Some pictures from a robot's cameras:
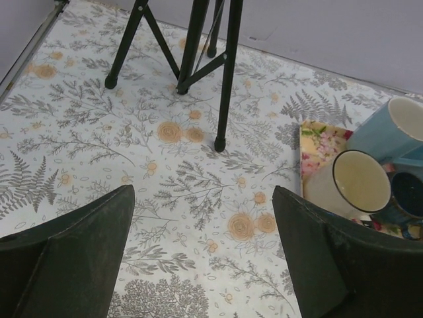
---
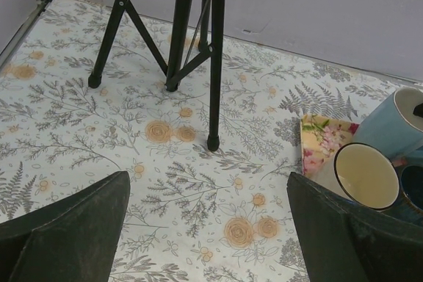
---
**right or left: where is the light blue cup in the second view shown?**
Right

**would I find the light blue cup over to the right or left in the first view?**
Right

